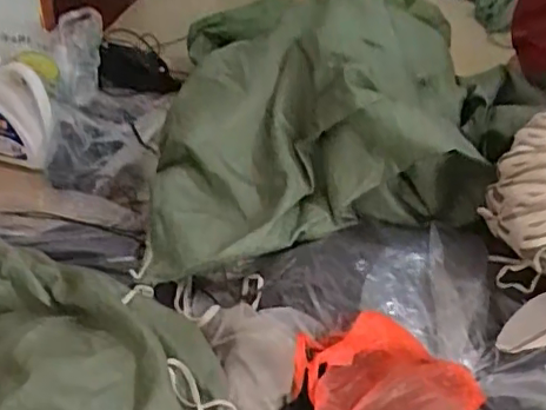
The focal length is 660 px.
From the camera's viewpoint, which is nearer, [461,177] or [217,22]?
[461,177]

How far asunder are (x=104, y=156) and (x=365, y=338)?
82.7 cm

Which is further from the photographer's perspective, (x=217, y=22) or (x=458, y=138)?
(x=217, y=22)

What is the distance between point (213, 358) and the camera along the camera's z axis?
0.908m

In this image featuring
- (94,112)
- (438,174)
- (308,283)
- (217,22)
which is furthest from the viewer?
(217,22)

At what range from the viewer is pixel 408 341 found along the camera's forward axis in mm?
987

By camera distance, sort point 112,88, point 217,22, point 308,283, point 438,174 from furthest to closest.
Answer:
1. point 217,22
2. point 112,88
3. point 438,174
4. point 308,283

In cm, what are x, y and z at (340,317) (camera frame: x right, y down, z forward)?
(9.9, 16.5, 94.8)

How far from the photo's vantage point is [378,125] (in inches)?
49.41

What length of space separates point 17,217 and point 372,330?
0.622 meters

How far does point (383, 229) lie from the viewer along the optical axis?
1.222 m

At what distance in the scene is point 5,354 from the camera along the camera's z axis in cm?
85.5

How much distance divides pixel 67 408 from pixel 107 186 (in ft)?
2.498

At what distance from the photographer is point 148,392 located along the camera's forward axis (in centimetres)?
80.6

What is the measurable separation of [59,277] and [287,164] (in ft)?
1.415

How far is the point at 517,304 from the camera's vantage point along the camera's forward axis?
103.7cm

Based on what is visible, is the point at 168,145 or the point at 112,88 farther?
the point at 112,88

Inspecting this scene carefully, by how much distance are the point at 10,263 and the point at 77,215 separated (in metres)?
0.221

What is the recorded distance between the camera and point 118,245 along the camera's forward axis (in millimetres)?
1145

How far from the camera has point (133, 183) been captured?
4.850ft

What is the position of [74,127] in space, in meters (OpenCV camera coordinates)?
(-0.428, -0.165, 1.503)

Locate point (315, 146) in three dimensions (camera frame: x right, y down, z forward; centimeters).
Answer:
(8.1, -10.7, 122.2)

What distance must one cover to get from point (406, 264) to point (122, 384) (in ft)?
1.669
